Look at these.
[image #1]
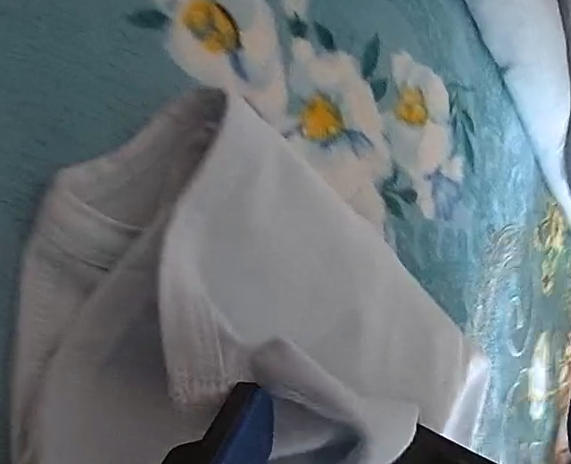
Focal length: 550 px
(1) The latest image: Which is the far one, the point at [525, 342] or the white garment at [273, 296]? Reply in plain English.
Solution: The point at [525, 342].
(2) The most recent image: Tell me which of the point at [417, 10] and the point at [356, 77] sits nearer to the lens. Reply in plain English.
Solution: I'd say the point at [356, 77].
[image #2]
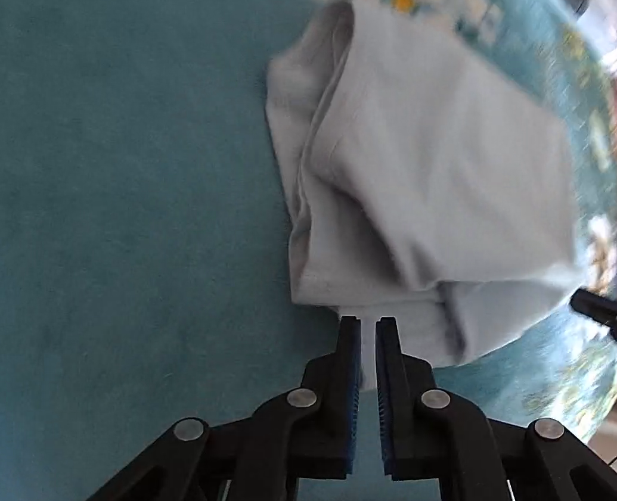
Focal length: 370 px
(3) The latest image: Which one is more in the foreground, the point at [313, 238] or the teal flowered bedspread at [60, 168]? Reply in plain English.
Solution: The teal flowered bedspread at [60, 168].
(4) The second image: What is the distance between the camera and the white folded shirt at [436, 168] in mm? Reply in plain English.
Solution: The white folded shirt at [436, 168] sits about 161 millimeters away.
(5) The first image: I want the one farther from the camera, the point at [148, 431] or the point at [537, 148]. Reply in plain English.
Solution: Farther: the point at [537, 148]
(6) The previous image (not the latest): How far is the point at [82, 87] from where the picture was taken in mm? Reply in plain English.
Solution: Depth: 138 millimeters.
